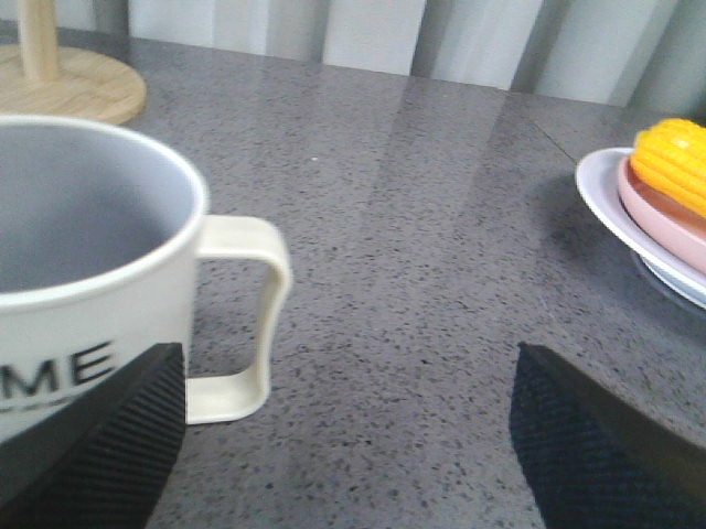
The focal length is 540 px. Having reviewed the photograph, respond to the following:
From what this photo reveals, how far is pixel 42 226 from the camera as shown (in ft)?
0.577

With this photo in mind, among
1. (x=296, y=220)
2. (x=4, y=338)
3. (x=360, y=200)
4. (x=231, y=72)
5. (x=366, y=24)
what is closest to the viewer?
(x=4, y=338)

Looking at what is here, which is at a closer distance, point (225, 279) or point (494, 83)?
point (225, 279)

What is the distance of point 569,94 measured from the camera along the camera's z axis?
626mm

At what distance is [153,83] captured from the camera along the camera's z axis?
433 millimetres

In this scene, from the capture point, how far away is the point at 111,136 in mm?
162

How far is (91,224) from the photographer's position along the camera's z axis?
0.180 meters

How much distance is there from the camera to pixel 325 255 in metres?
0.293

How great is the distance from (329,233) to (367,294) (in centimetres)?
5.5

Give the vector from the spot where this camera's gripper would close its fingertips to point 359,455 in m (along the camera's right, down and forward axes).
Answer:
(0.000, 0.042, 0.080)

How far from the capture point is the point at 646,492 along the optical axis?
0.066 metres

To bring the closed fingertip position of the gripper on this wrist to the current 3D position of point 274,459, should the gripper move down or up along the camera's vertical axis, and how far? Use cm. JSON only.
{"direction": "down", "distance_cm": 4.0}

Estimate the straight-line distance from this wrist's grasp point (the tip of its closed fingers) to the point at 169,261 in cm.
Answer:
5.3

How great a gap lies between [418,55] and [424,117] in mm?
126

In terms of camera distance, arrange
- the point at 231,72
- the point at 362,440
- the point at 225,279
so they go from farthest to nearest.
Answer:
the point at 231,72, the point at 225,279, the point at 362,440

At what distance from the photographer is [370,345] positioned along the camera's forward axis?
0.799 ft

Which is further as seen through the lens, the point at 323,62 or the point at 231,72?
the point at 323,62

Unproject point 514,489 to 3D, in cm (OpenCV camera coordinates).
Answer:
(5.7, 8.6, 19.9)

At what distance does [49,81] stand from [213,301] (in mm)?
236

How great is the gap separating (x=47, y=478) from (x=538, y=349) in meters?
0.087

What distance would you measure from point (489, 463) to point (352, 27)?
0.451 m

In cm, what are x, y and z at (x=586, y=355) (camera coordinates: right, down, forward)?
(11.2, 5.0, 26.7)

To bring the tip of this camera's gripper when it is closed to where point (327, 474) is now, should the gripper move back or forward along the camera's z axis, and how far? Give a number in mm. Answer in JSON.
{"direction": "forward", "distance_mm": 72}

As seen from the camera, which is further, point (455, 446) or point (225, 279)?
point (225, 279)

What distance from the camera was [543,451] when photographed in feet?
0.313

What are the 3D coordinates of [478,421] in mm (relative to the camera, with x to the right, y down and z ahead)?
(49, 68, 220)

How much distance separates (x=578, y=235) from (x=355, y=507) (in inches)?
10.03
